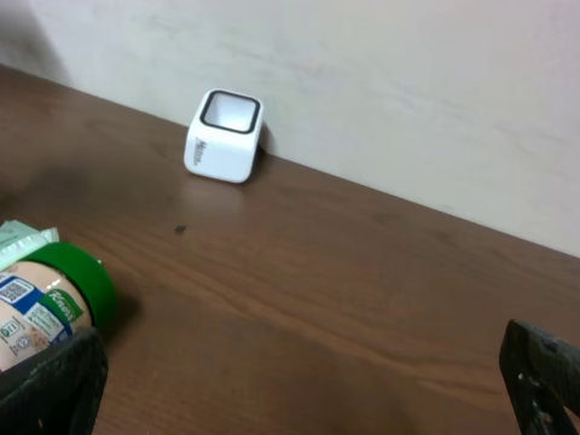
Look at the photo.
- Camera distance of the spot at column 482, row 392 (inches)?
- ~12.3 in
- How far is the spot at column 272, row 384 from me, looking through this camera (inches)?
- ~10.9 in
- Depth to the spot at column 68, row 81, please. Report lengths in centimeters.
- ~64.6 cm
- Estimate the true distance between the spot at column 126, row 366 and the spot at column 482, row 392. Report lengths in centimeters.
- ~27.3 cm
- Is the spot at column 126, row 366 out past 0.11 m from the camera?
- Yes
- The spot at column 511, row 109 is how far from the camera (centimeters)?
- ~50.6 cm
